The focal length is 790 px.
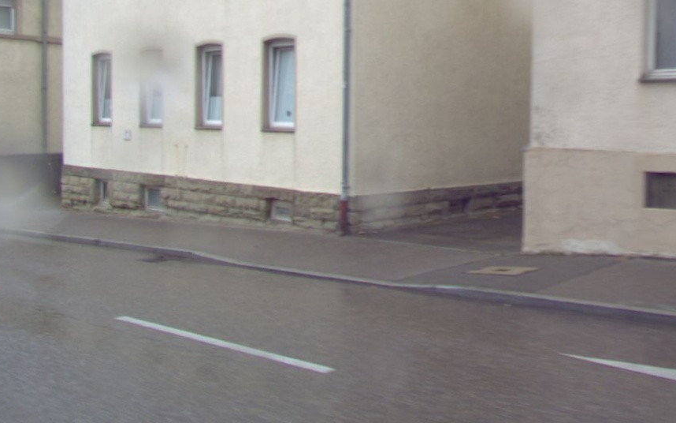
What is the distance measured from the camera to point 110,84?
1814 cm

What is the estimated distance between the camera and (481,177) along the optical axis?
14858 mm

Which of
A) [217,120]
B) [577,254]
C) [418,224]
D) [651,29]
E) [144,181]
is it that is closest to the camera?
[651,29]

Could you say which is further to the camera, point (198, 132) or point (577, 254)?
point (198, 132)

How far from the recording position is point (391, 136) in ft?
43.0

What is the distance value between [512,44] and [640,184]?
705cm

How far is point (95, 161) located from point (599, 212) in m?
12.9

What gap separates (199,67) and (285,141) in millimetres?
3064

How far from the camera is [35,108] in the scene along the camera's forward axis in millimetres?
26216

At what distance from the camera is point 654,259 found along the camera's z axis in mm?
8776

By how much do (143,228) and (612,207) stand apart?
947 centimetres

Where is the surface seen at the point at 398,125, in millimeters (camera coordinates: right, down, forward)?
(1021, -1413, 13148)

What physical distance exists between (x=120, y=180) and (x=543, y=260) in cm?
1100

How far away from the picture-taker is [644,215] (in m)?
8.87

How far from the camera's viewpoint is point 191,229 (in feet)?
49.4

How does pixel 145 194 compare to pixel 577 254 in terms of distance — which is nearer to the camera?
pixel 577 254

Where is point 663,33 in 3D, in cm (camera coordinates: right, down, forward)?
(393, -207, 894)

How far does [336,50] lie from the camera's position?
41.7 feet

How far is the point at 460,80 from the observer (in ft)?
46.6

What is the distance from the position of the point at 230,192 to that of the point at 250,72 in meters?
2.19

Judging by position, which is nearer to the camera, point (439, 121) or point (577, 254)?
point (577, 254)

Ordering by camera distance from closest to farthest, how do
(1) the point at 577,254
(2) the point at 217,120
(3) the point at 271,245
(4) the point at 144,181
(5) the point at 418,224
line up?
(1) the point at 577,254 < (3) the point at 271,245 < (5) the point at 418,224 < (2) the point at 217,120 < (4) the point at 144,181

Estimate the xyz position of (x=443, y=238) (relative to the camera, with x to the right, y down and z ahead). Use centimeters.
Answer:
(171, 42, 1255)
